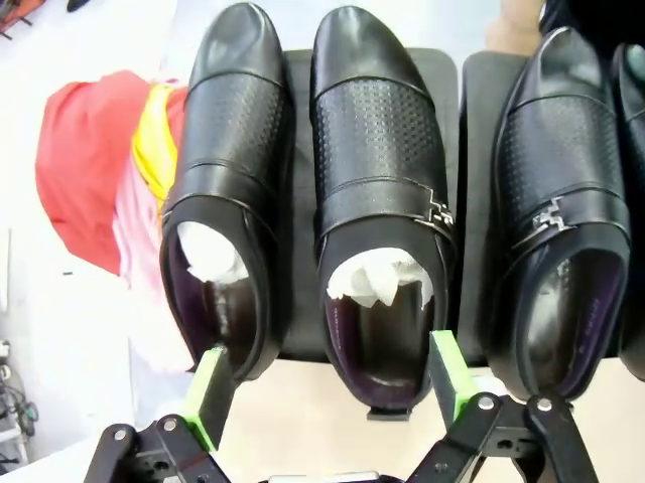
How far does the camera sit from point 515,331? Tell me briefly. I'd estimate 197mm.
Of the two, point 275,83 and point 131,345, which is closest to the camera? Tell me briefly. That would be point 275,83.
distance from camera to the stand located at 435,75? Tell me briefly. The depth is 238mm.
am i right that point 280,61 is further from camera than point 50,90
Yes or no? No
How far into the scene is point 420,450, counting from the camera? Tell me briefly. Roughly 336mm from the viewpoint.
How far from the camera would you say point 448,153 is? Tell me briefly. I'd estimate 249mm.
